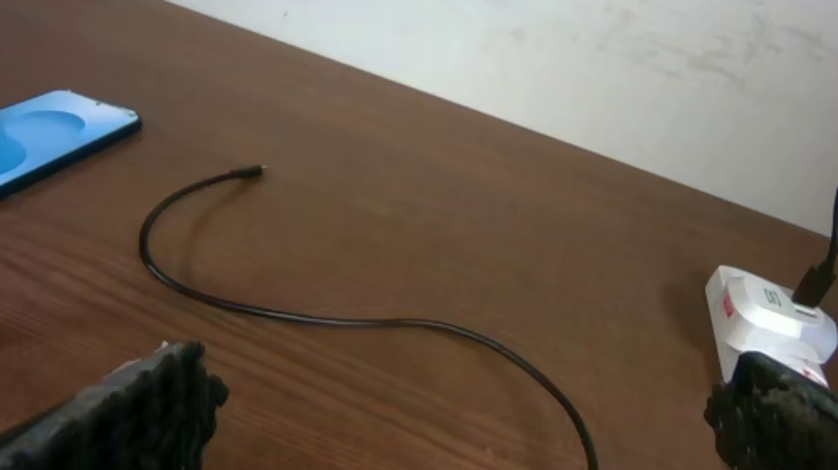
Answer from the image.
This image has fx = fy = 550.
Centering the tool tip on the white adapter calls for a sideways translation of 7 inches to the right.
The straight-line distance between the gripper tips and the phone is 16 inches.
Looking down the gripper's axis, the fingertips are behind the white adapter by 8 inches.
